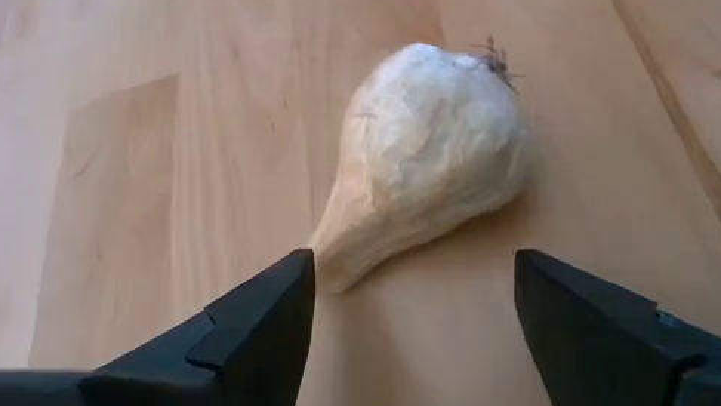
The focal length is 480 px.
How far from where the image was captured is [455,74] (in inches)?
3.93

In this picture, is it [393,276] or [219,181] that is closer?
[393,276]

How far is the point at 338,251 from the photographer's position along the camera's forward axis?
0.111 m

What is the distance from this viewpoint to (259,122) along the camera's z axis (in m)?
0.150

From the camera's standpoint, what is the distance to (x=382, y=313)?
115mm

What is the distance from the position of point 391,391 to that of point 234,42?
0.127 m

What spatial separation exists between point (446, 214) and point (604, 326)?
0.040 metres

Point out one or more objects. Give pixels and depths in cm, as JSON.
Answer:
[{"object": "whitish garlic bulb", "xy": [434, 144], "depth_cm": 9.7}]

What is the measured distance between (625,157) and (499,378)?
5.8 cm

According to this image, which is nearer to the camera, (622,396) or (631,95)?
(622,396)

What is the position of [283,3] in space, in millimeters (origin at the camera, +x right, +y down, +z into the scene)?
(-27, -70, 167)

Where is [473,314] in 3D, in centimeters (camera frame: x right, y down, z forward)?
(2.5, 2.5, 10.8)

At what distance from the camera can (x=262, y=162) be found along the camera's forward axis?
14.4 cm

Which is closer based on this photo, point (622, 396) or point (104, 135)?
point (622, 396)

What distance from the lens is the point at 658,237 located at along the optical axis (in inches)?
3.97

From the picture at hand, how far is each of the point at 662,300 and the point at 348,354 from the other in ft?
0.227

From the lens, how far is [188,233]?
143 millimetres

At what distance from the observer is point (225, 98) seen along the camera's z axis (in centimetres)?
15.9
